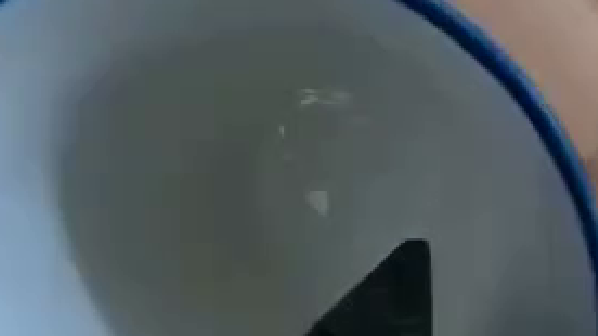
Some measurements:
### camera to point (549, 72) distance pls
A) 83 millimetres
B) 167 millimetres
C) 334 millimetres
B

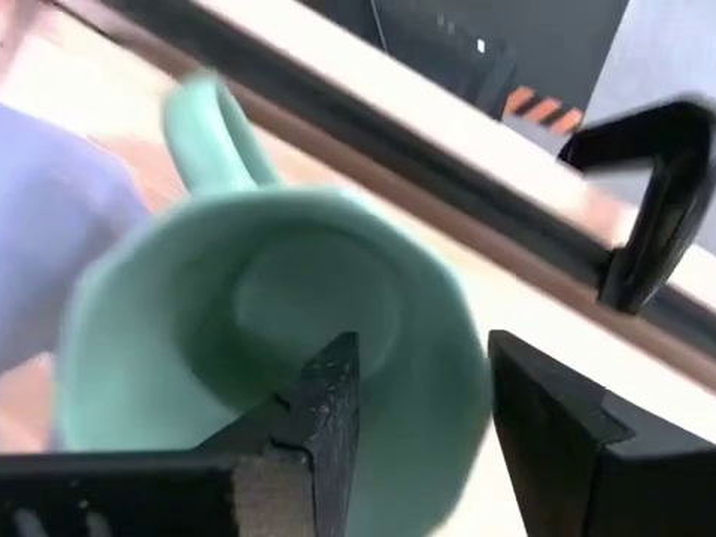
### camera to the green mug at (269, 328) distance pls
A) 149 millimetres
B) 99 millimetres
A

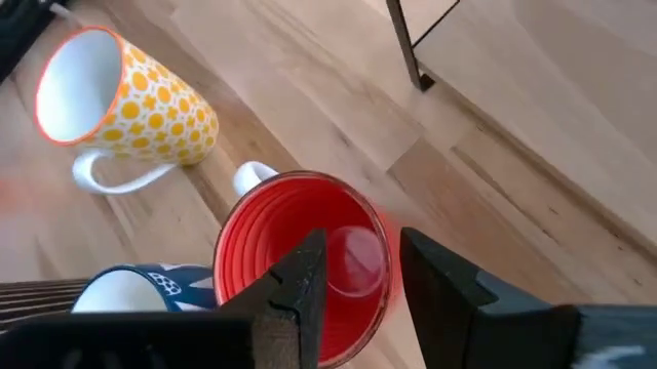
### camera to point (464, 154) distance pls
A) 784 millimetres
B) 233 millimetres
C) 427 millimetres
B

